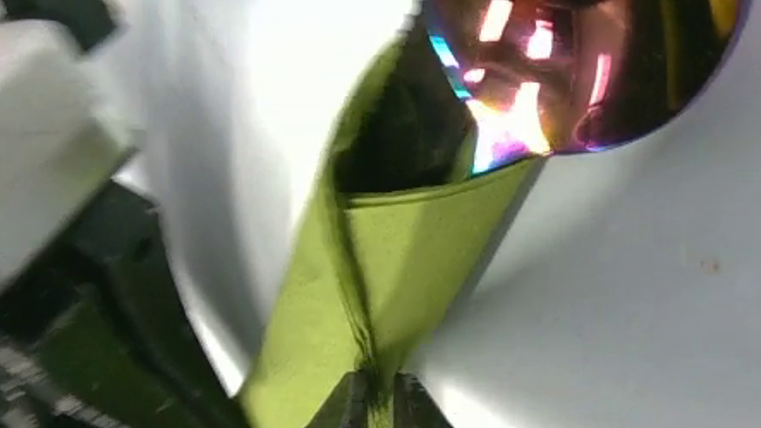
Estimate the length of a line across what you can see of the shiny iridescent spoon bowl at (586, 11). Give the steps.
Actual span ≈ 3.8 cm
Edges: (428, 32), (739, 32)
Span in the image = 739 − 428 = 311 px
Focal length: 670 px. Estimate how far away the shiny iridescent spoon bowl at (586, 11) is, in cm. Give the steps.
Depth = focal length × actual span / span in the image = 670 × 3.8 / 311 = 8.2 cm
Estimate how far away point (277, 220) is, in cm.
17.1
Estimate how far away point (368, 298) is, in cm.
13.5
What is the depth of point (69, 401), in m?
0.161
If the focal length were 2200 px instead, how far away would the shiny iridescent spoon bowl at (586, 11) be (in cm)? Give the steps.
Depth = focal length × actual span / span in the image = 2200 × 3.8 / 311 = 26.9 cm
